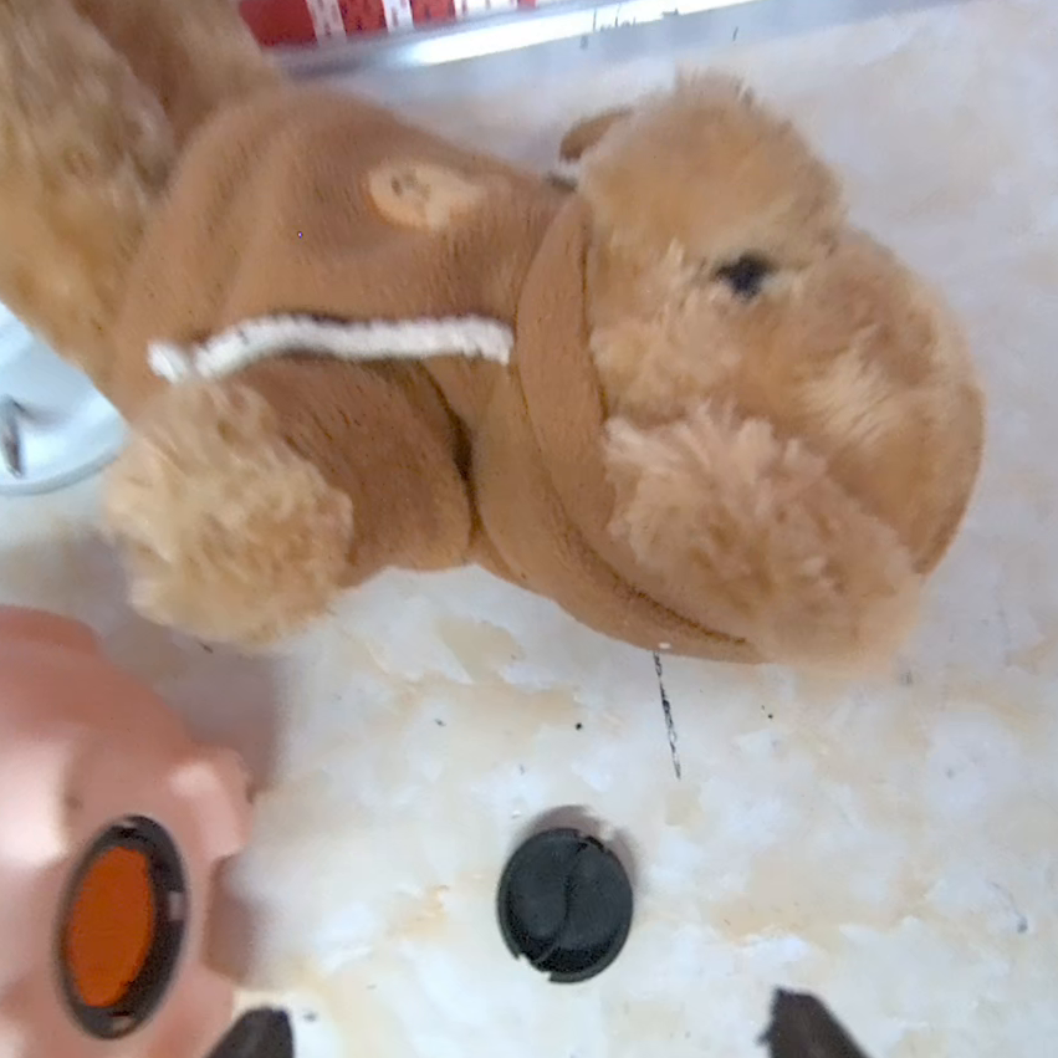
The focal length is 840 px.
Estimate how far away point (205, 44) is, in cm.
24.5
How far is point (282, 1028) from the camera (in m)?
0.097
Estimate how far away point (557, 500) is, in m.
0.166
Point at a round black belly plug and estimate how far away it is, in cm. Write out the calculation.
Position in the image: (565, 900)
Edges: (509, 863), (623, 944)
Span in the image = √((623 − 509)² + (944 − 863)²) = 140 px
Real span ≈ 3.6 cm
Depth = focal length × real span ÷ span in the image = 840 × 3.6 ÷ 140 = 21.6 cm
